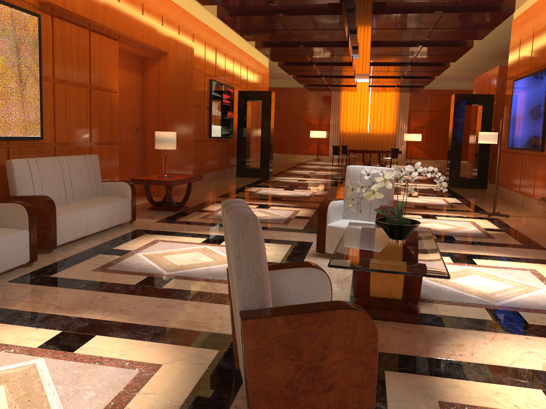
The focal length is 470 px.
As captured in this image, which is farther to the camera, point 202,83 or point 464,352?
point 202,83

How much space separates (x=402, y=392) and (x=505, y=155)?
9440mm

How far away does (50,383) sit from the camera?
2.38 m

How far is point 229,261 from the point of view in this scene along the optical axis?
217 centimetres

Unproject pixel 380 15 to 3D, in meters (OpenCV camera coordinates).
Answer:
(1.77, -2.80, 7.78)

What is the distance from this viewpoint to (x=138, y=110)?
889 cm

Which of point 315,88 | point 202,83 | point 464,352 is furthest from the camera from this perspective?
point 315,88

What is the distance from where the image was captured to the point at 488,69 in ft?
63.1

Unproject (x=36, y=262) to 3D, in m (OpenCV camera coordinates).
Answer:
(-2.25, 0.73, 4.49)

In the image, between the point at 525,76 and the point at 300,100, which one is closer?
the point at 525,76

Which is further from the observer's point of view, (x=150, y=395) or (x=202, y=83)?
(x=202, y=83)

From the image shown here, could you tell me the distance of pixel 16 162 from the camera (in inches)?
194

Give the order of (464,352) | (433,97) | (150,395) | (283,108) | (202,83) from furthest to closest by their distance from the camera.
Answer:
(283,108) > (433,97) > (202,83) > (464,352) > (150,395)

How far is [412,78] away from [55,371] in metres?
15.3

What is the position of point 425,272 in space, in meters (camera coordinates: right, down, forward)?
(0.91, 0.52, 2.82)

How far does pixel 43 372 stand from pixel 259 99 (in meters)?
11.5

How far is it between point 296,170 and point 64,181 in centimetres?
1212

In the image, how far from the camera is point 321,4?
7572mm

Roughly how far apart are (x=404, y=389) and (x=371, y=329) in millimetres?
749

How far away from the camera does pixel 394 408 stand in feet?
7.41

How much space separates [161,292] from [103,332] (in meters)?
0.80

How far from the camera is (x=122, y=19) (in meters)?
7.14

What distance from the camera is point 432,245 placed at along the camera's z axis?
11.7 ft
